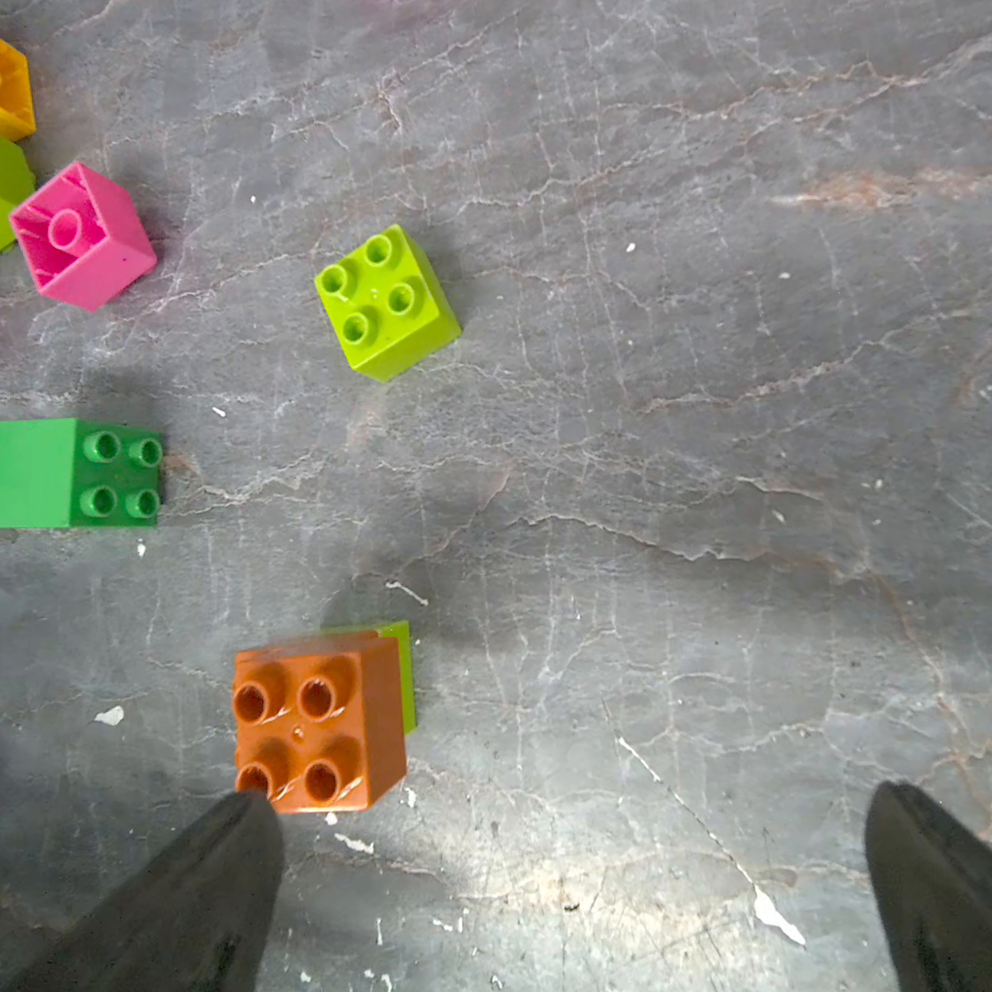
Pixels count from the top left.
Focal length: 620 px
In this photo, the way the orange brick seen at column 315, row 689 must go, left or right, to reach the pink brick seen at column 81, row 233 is left.
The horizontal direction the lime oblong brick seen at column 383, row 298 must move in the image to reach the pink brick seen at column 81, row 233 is left.
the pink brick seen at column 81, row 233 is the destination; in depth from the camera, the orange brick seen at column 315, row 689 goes farther
